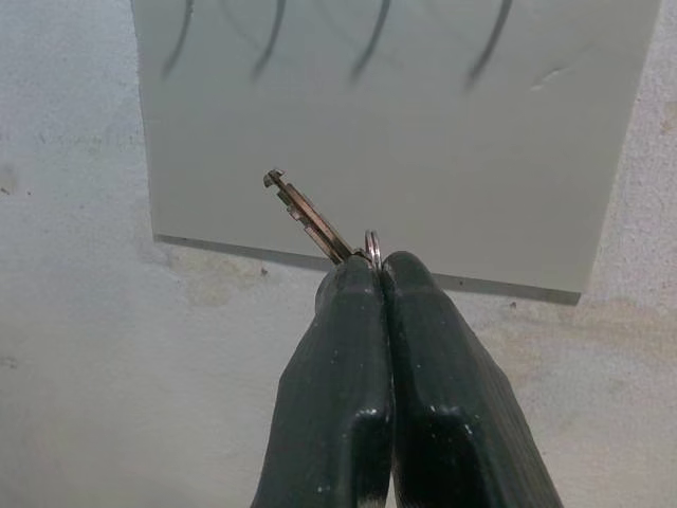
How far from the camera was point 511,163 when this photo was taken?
228mm

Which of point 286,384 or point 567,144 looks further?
point 567,144

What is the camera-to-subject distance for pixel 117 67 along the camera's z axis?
28.2 cm

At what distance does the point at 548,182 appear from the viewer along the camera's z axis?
0.23 metres

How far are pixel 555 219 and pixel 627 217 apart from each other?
0.03 m

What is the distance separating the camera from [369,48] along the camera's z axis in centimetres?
23.1

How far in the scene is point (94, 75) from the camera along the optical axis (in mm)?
290

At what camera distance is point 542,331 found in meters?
0.26

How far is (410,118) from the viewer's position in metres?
0.24

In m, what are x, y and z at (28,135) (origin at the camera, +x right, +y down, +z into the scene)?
(-0.234, -0.084, 0.324)

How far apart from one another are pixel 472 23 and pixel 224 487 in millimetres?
407

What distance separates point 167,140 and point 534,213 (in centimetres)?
23.4

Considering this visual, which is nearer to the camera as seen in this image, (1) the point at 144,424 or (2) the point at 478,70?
(2) the point at 478,70

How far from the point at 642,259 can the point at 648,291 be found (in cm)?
1.9

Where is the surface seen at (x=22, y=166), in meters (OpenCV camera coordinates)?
(-0.247, -0.063, 0.336)

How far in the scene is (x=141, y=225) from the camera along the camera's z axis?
31.9cm

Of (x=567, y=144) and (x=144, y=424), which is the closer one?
(x=567, y=144)
